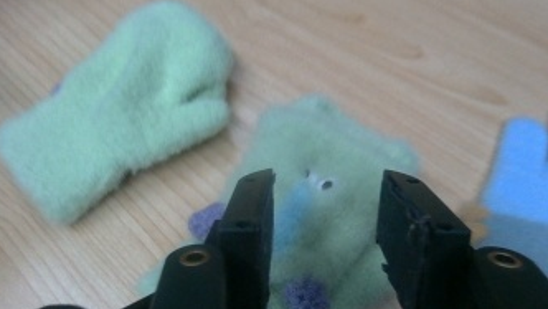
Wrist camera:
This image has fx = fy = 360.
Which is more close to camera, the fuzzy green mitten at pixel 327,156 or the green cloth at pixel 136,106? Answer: The fuzzy green mitten
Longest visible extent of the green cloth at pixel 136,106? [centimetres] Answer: 10.6 cm
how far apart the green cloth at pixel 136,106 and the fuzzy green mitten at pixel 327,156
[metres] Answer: 0.091 m
